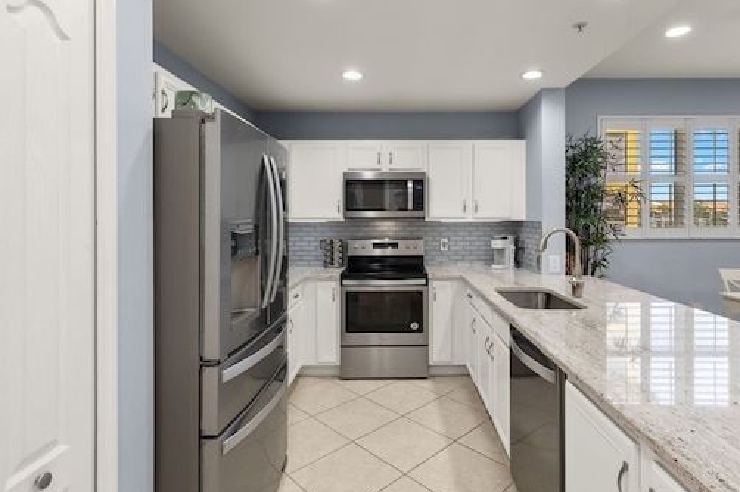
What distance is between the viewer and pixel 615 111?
3.69 m

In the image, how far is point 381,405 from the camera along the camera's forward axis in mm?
3106

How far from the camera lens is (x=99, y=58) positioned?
3.69ft

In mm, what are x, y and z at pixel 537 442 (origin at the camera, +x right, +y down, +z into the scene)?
(708, 819, 1613)

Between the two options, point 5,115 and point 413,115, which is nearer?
point 5,115

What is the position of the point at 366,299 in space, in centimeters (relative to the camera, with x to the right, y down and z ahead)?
(-2, 48, 355)

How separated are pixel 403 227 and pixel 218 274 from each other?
9.34 ft

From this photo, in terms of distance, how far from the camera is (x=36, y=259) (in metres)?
0.99

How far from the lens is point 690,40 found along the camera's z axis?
2.73 metres

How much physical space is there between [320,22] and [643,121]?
350cm

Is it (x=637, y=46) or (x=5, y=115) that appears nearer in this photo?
(x=5, y=115)

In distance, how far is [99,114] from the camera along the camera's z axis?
1.14m

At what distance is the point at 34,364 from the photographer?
1.00 m

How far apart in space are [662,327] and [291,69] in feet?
9.19

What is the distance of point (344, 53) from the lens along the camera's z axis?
2505 mm

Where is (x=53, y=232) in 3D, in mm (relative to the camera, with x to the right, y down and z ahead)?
(-788, -40, 1035)

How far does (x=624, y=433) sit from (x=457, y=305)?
8.46 feet

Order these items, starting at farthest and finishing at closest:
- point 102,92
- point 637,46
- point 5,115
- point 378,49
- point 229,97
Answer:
point 229,97
point 637,46
point 378,49
point 102,92
point 5,115

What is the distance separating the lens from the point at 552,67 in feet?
8.60

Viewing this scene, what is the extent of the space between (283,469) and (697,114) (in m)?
4.88

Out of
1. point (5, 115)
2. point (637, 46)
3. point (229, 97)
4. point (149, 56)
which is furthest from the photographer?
point (229, 97)

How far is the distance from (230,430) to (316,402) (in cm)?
176

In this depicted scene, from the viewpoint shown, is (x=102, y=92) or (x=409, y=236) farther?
(x=409, y=236)
